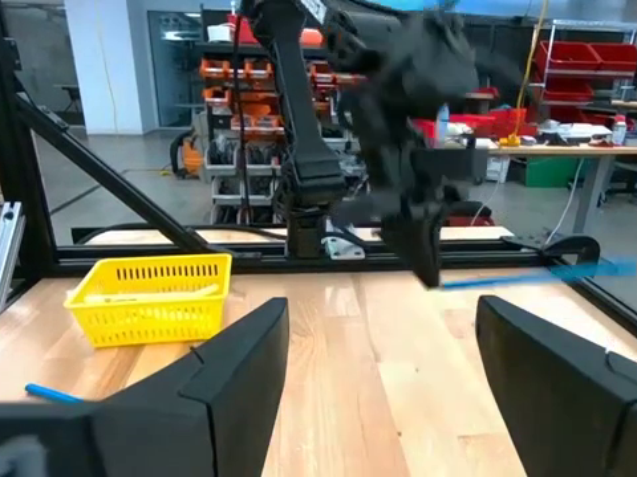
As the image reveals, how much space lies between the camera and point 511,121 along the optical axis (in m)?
2.40

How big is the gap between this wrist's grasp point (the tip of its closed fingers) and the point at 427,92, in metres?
0.28

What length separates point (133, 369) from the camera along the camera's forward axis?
0.41m

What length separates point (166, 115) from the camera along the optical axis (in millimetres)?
5184

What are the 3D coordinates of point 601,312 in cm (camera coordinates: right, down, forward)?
(35.4, 9.2, 50.9)

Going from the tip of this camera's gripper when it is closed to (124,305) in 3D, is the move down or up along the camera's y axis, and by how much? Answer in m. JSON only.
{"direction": "down", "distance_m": 0.047}

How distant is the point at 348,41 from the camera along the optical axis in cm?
40.1

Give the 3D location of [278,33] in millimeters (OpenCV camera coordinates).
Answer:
(-54, -279, 581)

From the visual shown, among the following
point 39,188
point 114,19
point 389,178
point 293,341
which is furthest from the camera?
point 114,19

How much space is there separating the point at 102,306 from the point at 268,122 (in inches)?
75.88

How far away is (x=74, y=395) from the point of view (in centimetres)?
38.0

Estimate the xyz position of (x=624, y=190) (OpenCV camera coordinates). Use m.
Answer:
(3.177, -0.503, 4.222)

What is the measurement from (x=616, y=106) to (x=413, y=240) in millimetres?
4126

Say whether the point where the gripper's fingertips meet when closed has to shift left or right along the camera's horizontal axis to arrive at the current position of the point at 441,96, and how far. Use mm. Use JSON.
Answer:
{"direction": "right", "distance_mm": 84}

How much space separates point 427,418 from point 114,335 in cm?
31.5

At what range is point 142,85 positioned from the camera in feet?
16.45

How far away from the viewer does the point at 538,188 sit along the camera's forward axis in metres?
4.33

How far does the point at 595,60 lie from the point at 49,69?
18.472 ft

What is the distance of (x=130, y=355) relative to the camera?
0.43 meters

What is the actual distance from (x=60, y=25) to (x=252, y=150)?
156.15 inches

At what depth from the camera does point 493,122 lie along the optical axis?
244.1cm

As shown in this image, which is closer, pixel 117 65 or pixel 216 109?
pixel 216 109

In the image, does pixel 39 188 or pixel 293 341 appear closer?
pixel 293 341

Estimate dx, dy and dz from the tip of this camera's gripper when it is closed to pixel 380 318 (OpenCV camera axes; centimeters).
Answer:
(5.7, 7.6, 39.0)

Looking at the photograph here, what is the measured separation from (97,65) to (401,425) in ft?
18.28

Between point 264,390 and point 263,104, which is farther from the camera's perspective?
point 263,104

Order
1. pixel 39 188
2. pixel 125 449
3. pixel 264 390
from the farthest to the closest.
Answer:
pixel 39 188, pixel 264 390, pixel 125 449
